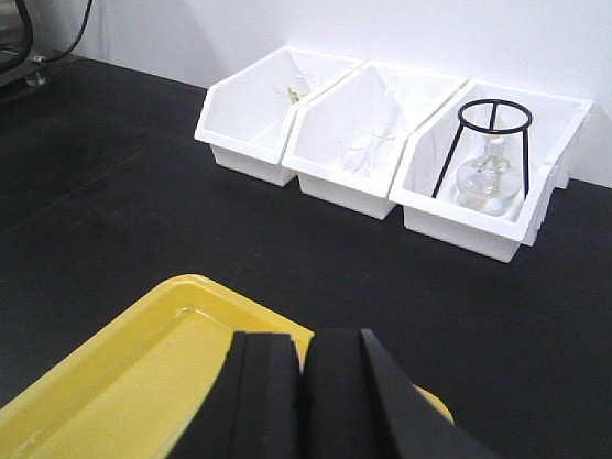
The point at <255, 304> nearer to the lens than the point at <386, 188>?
Yep.

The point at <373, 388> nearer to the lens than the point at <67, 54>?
Yep.

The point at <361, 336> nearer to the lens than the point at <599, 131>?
Yep.

